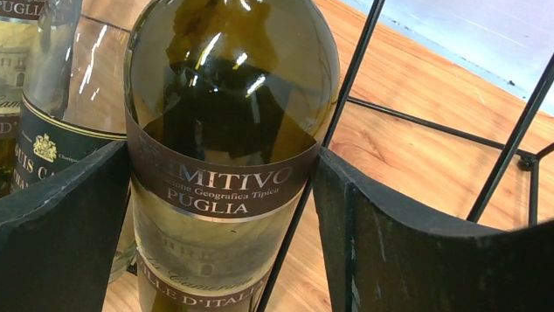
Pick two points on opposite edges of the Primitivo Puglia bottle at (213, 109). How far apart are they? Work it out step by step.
Real size ~ 6.4 cm
Edges: (127, 109), (332, 109)
Size in the image = 332 - 127 = 205 px
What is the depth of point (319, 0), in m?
0.410
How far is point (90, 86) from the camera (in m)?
0.183
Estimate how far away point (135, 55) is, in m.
0.112
